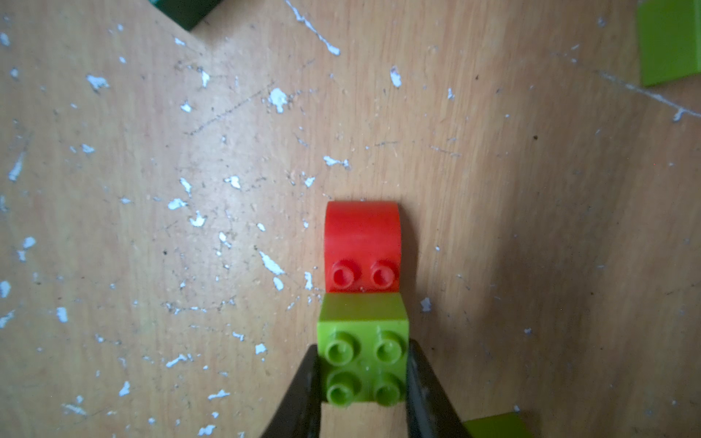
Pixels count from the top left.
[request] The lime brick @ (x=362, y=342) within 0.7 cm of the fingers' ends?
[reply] no
